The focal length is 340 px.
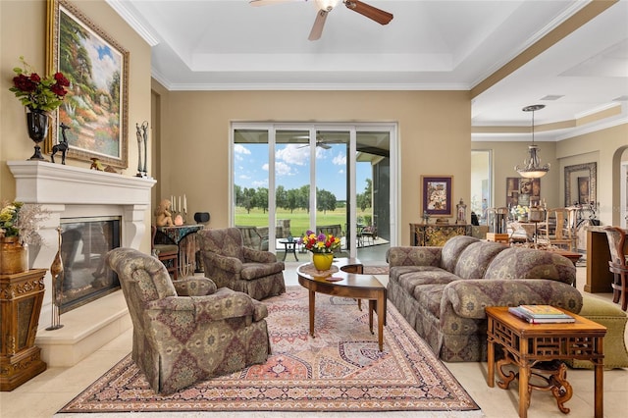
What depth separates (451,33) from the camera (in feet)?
17.3

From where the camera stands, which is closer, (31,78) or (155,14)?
(31,78)

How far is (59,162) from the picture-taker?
3094 millimetres

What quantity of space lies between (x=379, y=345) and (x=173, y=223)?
4.13 m

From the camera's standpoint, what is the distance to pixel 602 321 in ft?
8.39

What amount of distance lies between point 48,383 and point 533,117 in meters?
10.6

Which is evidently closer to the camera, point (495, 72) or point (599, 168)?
point (495, 72)

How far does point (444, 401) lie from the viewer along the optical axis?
216cm

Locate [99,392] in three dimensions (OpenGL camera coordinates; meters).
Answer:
(-1.42, -1.22, -2.24)

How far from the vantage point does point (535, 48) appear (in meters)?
4.59

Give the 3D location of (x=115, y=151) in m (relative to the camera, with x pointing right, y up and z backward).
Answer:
(-2.27, 0.66, -3.86)

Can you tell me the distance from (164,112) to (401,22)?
14.4 ft

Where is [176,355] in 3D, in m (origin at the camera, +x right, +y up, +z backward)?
(-0.90, -0.96, -2.22)

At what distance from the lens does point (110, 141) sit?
3770mm

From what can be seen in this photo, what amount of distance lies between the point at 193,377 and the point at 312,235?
1766mm

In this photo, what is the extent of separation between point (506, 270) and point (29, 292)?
3.72 meters

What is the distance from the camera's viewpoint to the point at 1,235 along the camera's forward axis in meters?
2.33

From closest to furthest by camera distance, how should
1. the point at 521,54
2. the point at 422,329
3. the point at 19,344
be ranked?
1. the point at 19,344
2. the point at 422,329
3. the point at 521,54

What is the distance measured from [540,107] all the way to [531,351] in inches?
300

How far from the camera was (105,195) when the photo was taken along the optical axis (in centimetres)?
345

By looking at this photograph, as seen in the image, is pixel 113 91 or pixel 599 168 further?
pixel 599 168

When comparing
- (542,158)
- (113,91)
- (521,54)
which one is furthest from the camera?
(542,158)

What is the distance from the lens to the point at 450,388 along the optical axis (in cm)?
230
